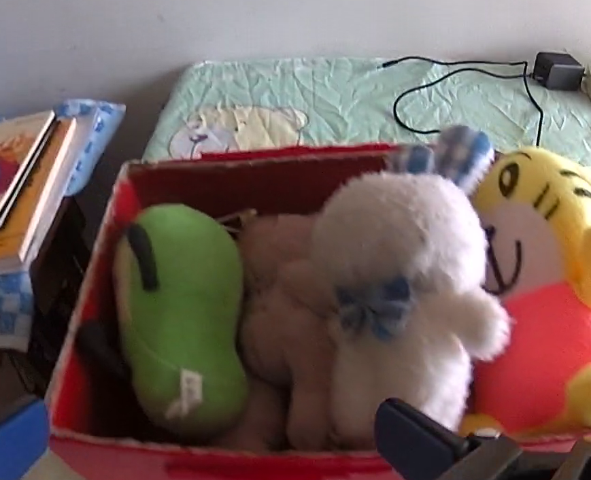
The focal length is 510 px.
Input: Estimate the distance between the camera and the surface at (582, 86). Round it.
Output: 61 centimetres.
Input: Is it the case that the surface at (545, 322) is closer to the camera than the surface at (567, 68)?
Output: yep
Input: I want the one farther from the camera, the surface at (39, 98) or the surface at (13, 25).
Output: The surface at (39, 98) is further.
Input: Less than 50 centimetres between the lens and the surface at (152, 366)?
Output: yep
